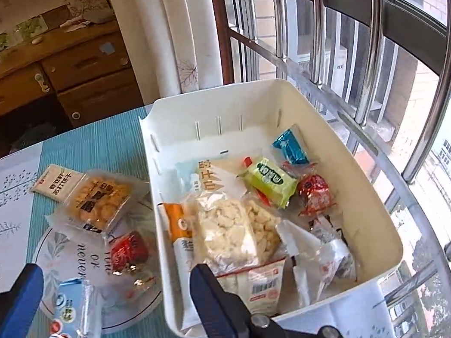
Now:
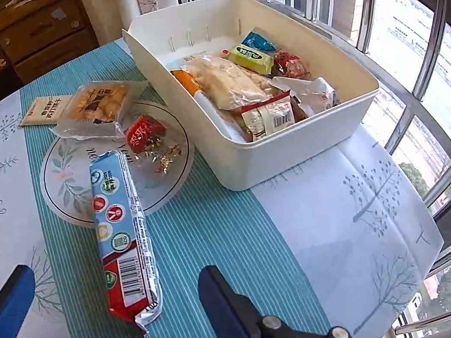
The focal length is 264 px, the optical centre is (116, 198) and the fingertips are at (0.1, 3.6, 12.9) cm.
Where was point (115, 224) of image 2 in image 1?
out of view
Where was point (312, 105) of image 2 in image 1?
[309, 273]
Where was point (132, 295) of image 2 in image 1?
out of view
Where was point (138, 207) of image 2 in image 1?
out of view
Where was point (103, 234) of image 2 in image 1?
out of view
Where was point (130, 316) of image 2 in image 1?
out of view
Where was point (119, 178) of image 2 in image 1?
[77, 311]
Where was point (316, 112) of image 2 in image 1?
[308, 288]
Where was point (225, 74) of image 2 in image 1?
[216, 223]
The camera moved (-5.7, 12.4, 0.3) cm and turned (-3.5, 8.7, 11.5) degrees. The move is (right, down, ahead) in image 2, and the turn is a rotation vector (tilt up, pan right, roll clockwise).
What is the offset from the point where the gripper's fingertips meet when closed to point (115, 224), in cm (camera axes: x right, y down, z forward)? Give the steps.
Match in image 1: out of view, so can't triangulate
Depth: about 21.7 cm
Right of the camera = (x - centre x) * depth / focal length = (115 - 116) * 21.7 / 264 = -0.1 cm
Down from the camera = (y - centre y) * depth / focal length = (224 - 198) * 21.7 / 264 = 2.1 cm
From the fingertips = (right, down, depth) - fingertips = (-0.1, 2.1, 21.7) - (0.1, 3.6, 12.9) = (-0.2, -1.5, 8.8) cm
Between the fingers? no
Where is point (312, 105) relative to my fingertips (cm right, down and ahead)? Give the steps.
Match in image 1: (309, 273)
Lens distortion: too large to triangulate
Depth: about 21.2 cm
Right of the camera: about 21.1 cm
Down from the camera: about -10.1 cm
From the fingertips = (right, down, depth) - fingertips = (21.1, -10.1, 21.2) - (0.1, 3.6, 12.9) = (21.0, -13.7, 8.3) cm
Between the fingers? no
